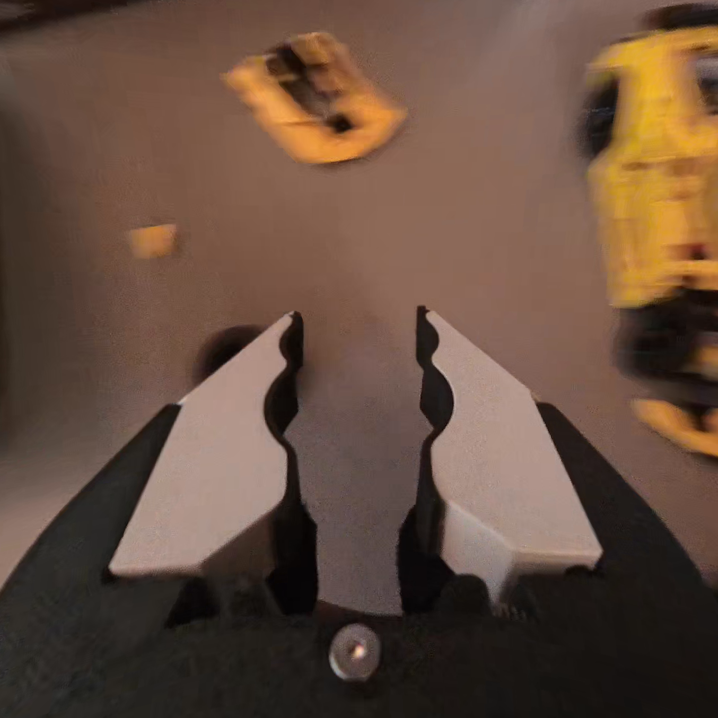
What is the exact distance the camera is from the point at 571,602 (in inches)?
2.29

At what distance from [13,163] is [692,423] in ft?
1.326

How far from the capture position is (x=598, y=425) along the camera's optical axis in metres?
0.227

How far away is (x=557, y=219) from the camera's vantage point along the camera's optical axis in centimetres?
26.9

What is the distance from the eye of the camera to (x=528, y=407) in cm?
9.2

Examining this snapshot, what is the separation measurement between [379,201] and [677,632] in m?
0.248

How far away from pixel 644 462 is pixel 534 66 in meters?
0.288

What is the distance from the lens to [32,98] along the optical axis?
267 millimetres

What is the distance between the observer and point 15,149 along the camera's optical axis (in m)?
0.254

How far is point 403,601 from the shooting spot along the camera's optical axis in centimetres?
19.1

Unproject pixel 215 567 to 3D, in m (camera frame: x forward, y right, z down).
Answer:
(0.063, -0.021, 0.031)

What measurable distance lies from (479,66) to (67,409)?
0.345 m

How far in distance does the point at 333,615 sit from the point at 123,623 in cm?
15.3

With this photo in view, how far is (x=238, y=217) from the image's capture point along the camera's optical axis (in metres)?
0.251

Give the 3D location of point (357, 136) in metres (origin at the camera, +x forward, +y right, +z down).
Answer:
(0.270, -0.001, -0.142)

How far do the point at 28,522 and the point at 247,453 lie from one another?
0.172m

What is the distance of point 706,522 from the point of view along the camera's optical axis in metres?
0.214

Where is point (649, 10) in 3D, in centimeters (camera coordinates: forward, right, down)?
(34.7, 24.1, -28.9)
